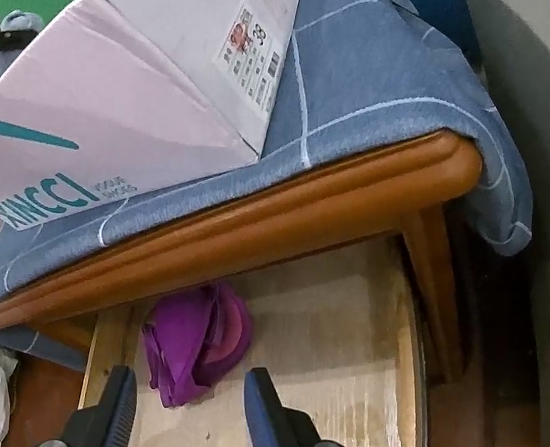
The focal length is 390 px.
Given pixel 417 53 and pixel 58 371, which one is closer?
pixel 417 53

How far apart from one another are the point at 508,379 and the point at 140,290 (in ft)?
1.741

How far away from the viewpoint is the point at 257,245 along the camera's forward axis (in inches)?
7.57

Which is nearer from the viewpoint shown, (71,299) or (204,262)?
(204,262)

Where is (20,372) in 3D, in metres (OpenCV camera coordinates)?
(-0.845, 0.495, 1.030)

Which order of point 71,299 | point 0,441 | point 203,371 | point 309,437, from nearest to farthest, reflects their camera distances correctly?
1. point 309,437
2. point 71,299
3. point 203,371
4. point 0,441

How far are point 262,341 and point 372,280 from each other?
13.1 centimetres

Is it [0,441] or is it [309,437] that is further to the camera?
[0,441]

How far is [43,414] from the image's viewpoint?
0.880m

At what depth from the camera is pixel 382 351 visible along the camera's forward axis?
330mm

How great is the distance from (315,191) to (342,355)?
0.746 feet

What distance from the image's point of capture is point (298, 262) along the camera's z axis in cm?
42.7

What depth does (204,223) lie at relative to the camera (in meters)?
0.191

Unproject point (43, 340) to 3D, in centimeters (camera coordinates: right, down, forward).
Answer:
(-28.5, 14.3, 40.4)

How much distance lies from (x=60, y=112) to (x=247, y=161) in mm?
99

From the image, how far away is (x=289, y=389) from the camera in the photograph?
0.351 metres

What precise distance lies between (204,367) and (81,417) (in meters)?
0.301

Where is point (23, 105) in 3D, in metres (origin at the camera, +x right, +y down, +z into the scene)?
(-0.126, -0.067, 0.165)

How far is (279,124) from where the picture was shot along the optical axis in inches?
7.92

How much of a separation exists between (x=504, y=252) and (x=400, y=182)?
14.3 centimetres

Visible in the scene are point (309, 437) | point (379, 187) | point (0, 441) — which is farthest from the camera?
point (0, 441)

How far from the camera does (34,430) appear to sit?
0.856 meters

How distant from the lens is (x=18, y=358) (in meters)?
1.035
